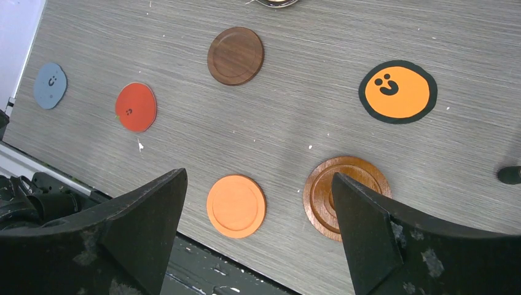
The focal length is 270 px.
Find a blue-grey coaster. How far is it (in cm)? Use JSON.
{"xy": [51, 79], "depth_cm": 50.4}
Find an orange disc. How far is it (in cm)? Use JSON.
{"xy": [236, 203], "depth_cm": 38.1}
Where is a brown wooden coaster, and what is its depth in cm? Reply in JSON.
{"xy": [236, 52], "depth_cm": 39.7}
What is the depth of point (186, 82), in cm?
42.4
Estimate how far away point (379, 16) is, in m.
0.35
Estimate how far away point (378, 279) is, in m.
0.09
